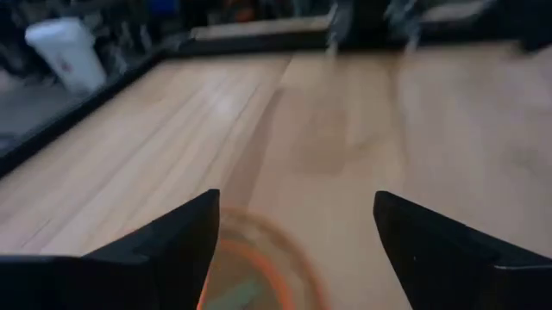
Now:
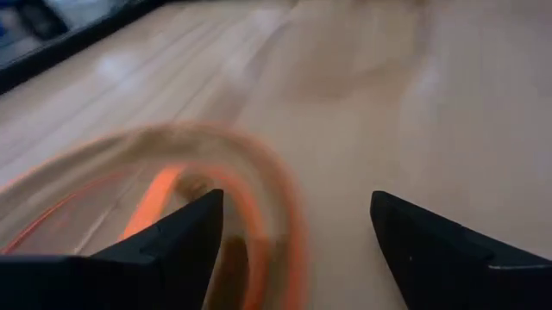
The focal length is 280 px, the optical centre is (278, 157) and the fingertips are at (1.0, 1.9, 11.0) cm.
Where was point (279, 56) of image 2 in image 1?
[279, 126]
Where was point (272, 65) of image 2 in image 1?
[274, 137]
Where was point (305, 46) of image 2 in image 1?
[301, 115]
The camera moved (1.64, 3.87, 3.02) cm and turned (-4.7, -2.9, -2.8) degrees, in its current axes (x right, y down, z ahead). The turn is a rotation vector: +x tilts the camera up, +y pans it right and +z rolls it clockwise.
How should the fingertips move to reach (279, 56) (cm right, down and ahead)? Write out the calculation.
In image 1: (279, 126)
Lens distortion: small
Without the rotation = (279, 126) rotated by (4.7, 2.9, 2.8) degrees = (295, 103)
Disparity in y = 103 - 56 = 47 px
Pixels from centre = 103 - 157 = -54 px
Depth = (focal length * move down - pixels from centre * move ahead) / disparity = (280 * 3.87 - (-54) * 3.02) / 47 = (1083.6 - (-163.08)) / 47 = 1246.68 / 47 = 26.5 cm
Right of the camera = (x - centre x) * depth / focal length = (279 - 278) * 26.5 / 280 = 0.1 cm
Down from the camera = (y - centre y) * depth / focal length = (56 - 157) * 26.5 / 280 = -9.6 cm
Offset = (right, down, depth) - fingertips = (0.1, -9.6, 26.5) - (1.0, 1.9, 11.0) = (-0.9, -11.5, 15.5) cm
Would the fingertips close on that exact spot? no
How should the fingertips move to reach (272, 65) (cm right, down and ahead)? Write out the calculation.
In image 1: (274, 137)
Lens distortion: small
Without the rotation = (274, 137) rotated by (4.7, 2.9, 2.8) degrees = (290, 114)
Disparity in y = 114 - 65 = 49 px
Pixels from centre = 114 - 157 = -43 px
Depth = (focal length * move down - pixels from centre * move ahead) / disparity = (280 * 3.87 - (-43) * 3.02) / 49 = (1083.6 - (-129.86)) / 49 = 1213.46 / 49 = 24.8 cm
Right of the camera = (x - centre x) * depth / focal length = (272 - 278) * 24.8 / 280 = -0.5 cm
Down from the camera = (y - centre y) * depth / focal length = (65 - 157) * 24.8 / 280 = -8.1 cm
Offset = (right, down, depth) - fingertips = (-0.5, -8.1, 24.8) - (1.0, 1.9, 11.0) = (-1.5, -10.0, 13.8) cm
Would the fingertips close on that exact spot? no
